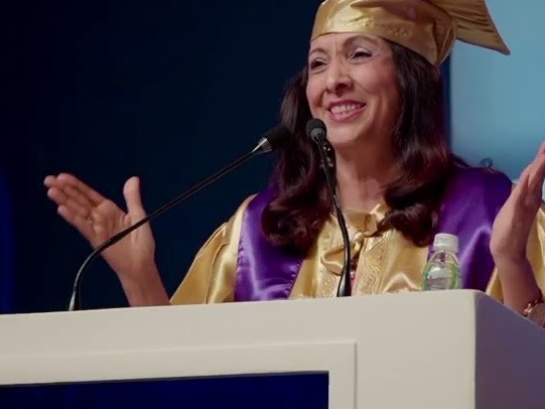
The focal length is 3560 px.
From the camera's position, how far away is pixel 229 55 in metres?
7.98

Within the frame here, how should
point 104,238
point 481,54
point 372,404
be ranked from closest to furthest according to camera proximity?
point 372,404 < point 104,238 < point 481,54

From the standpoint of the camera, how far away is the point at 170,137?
808cm

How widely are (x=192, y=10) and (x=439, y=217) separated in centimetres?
229

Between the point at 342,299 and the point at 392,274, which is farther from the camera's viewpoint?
the point at 392,274

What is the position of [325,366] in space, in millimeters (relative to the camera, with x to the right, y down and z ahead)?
(52, 157, 3471)

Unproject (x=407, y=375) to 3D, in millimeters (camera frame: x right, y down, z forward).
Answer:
(129, 164, 3415)

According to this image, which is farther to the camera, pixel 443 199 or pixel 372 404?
pixel 443 199

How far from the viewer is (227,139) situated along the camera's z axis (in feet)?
26.0

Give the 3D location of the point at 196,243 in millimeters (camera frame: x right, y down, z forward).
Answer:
(-168, 86, 7916)

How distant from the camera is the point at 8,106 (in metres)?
8.36

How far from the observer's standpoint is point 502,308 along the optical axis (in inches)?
141

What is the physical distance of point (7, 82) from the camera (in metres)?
8.37

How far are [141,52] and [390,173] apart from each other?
6.98 ft

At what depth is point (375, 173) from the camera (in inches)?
242

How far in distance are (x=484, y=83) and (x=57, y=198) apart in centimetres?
202

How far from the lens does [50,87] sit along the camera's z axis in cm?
833

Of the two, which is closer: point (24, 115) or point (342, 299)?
point (342, 299)

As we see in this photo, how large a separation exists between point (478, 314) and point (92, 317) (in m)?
0.45

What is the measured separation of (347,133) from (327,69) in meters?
0.12

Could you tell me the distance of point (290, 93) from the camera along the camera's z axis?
641 cm

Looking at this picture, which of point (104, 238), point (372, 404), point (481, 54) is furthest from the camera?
point (481, 54)

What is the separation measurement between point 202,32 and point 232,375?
4569mm
